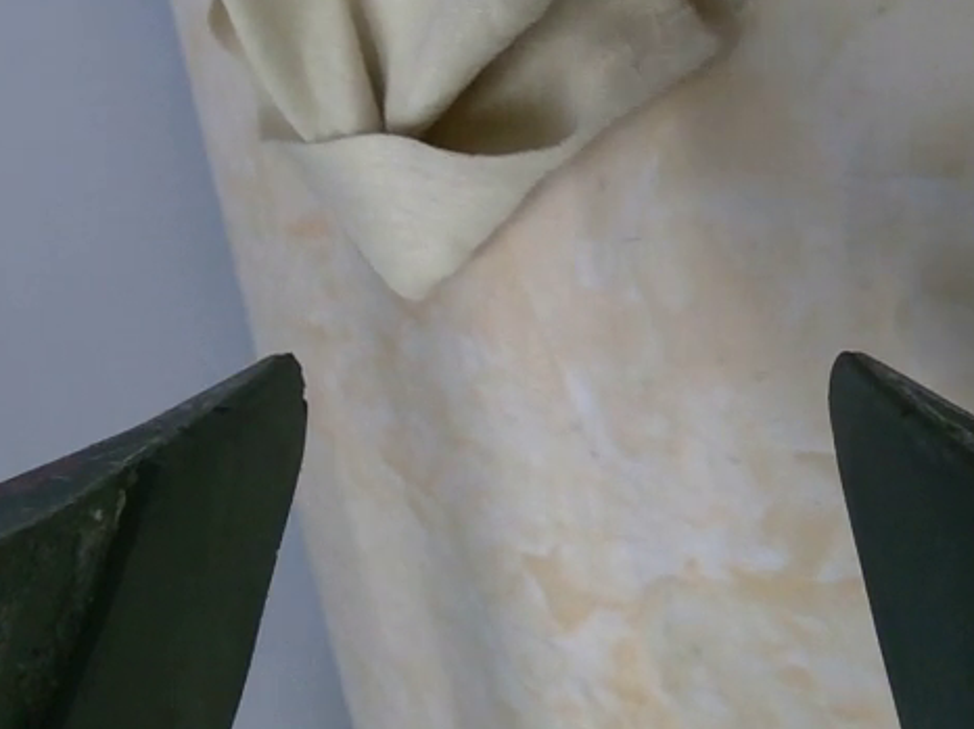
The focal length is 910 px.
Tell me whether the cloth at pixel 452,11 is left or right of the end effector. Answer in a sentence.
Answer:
The side of the gripper that the cloth at pixel 452,11 is on is the left.
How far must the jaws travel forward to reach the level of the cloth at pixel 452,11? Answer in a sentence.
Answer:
In the gripper's forward direction, the gap from the tips to the cloth at pixel 452,11 measures 8.9 cm.
